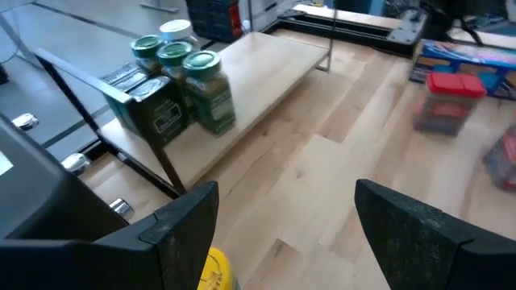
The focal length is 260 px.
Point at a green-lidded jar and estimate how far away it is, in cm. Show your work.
Pixel: (208, 89)
Opposite edges: (195, 53), (225, 132)
Apparent size = √((225 - 195)² + (132 - 53)²) = 85 px
Real size ≈ 11.2 cm
Distance from the camera = focal length · real size / apparent size = 260 · 11.2 / 85 = 34.3 cm
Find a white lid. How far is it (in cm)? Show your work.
Pixel: (176, 29)
Opposite edges: (162, 34), (190, 24)
Apparent size = √((190 - 162)² + (34 - 24)²) = 30 px
Real size ≈ 4.3 cm
Distance from the camera = focal length · real size / apparent size = 260 · 4.3 / 30 = 37.3 cm
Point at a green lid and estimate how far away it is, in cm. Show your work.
Pixel: (146, 45)
Opposite edges: (132, 50), (160, 43)
Apparent size = √((160 - 132)² + (50 - 43)²) = 29 px
Real size ≈ 3.9 cm
Distance from the camera = focal length · real size / apparent size = 260 · 3.9 / 29 = 35.0 cm
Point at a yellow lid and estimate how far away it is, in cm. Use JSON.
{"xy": [218, 278], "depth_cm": 18.1}
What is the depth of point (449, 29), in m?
0.51
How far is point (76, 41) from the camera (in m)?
2.85
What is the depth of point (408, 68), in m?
0.54
